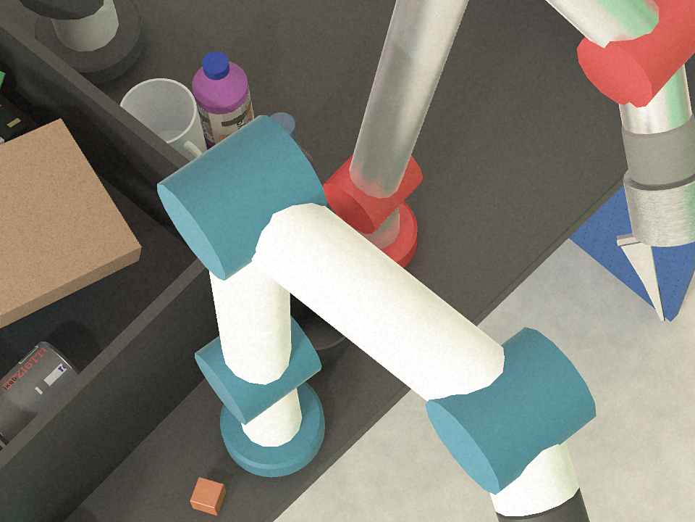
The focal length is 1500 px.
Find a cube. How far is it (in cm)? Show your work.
Position in the image: (208, 496)
Edge pixels: (203, 510), (213, 481)
Apparent span = sqrt((213 - 203)**2 + (510 - 481)**2) = 31 px
Actual span ~ 3.3 cm
Depth = focal length * actual span / apparent span = 1500 * 3.3 / 31 = 159.7 cm
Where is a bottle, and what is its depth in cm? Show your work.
Position in the image: (221, 97)
Edge pixels: (196, 103), (248, 90)
Apparent span = sqrt((248 - 196)**2 + (103 - 90)**2) = 54 px
Actual span ~ 6.1 cm
Depth = focal length * actual span / apparent span = 1500 * 6.1 / 54 = 169.4 cm
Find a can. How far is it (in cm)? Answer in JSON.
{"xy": [32, 388], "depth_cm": 160.5}
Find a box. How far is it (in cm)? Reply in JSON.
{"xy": [54, 222], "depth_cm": 154.7}
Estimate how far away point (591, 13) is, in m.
1.16
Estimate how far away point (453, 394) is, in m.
1.09
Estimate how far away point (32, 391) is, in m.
1.60
